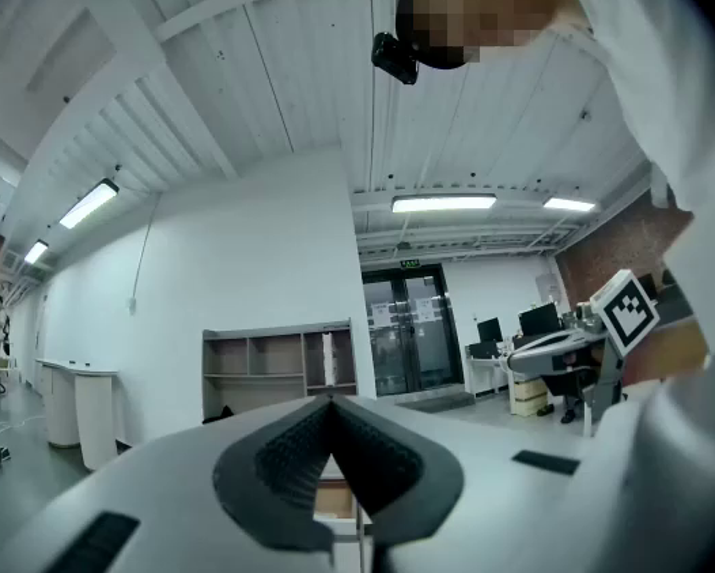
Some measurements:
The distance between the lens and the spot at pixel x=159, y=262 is 1.303 m.
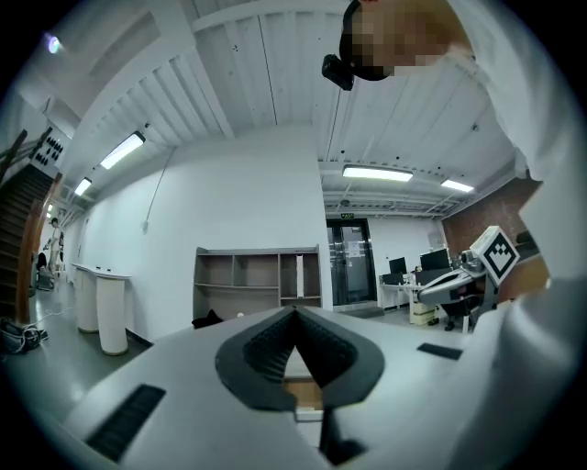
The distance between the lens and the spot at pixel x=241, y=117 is 1.344 m.
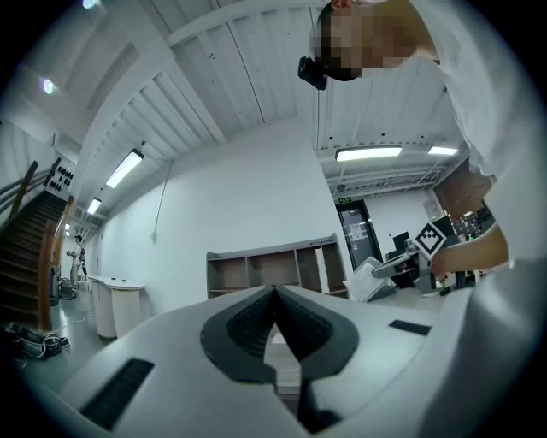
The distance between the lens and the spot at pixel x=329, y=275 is 0.742 m.
